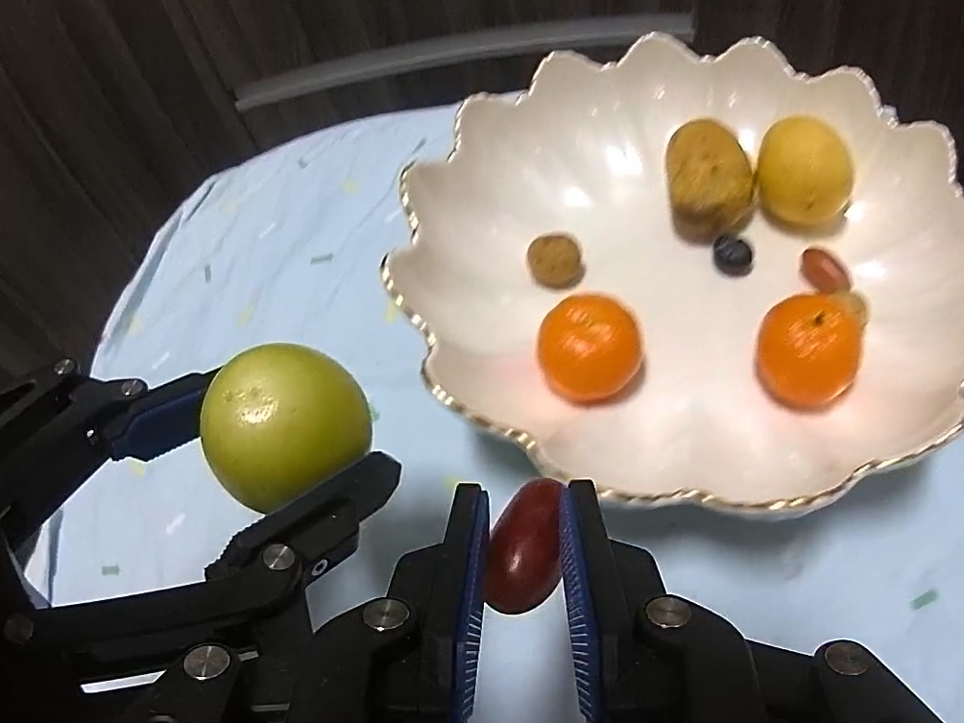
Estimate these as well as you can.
Operator: Taking horizontal pixel position as a number rising toward the right, does the tangerine @ (590,335) score higher than the green fruit @ (285,418)?
Robot: yes
Operator: If this photo were flipped horizontally, which side would the green fruit @ (285,418) be on, left or right?
Robot: right
